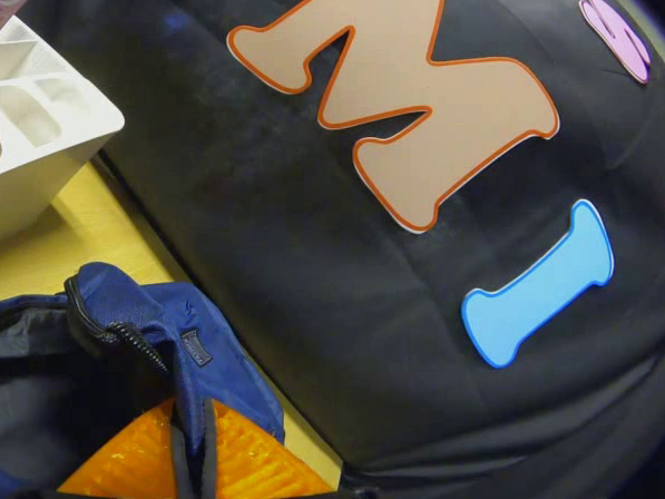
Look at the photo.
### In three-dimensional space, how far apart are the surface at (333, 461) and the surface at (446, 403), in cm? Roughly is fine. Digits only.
25

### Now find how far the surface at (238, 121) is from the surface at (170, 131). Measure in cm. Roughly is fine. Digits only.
10

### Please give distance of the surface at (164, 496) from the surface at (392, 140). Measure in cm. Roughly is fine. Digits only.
39

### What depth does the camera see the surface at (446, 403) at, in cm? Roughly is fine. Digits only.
50

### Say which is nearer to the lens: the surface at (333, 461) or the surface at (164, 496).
surface at (164, 496)

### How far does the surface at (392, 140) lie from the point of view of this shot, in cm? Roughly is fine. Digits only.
38

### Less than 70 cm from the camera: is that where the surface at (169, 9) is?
yes

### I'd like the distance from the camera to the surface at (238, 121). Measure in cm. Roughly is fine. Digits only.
40

